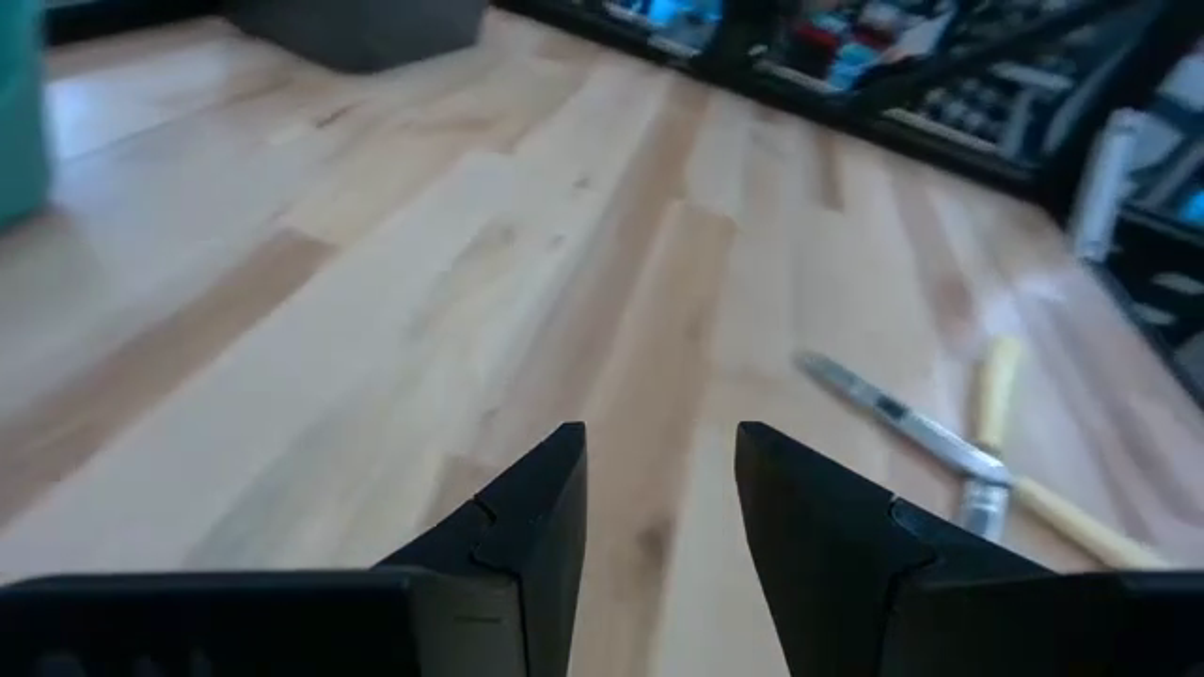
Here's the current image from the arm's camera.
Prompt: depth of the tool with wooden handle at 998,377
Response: The camera sees the tool with wooden handle at 998,377 at a depth of 0.348 m.

